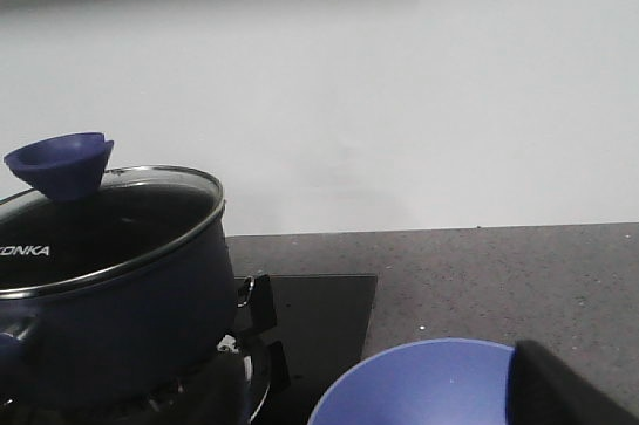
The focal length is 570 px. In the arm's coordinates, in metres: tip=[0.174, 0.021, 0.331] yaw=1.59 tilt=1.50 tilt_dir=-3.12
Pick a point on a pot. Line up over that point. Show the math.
Pot: pixel (119, 290)
Spot straight below the gripper: below the picture
Error right in the picture ≈ -0.143 m
Error up in the picture ≈ 0.173 m
Picture right, in the arm's axes = (cos(yaw), sin(yaw)) = (cos(1.59), sin(1.59)) = (-0.019, 1.000)
Picture up, in the arm's axes = (-sin(yaw), cos(yaw)) = (-1.000, -0.019)
Move = error right · picture right + error up · picture up = -0.143 · (-0.019, 1.000) + 0.173 · (-1.000, -0.019) = (-0.170, -0.146) m
Goal = tip + move = (0.174, 0.021) + (-0.170, -0.146) = (0.004, -0.125) m
Distance to move = √((-0.170)² + (-0.146)²) = 0.224 m
Lined up already (within 0.02 m)? 0.224 ≥ 0.02, so no
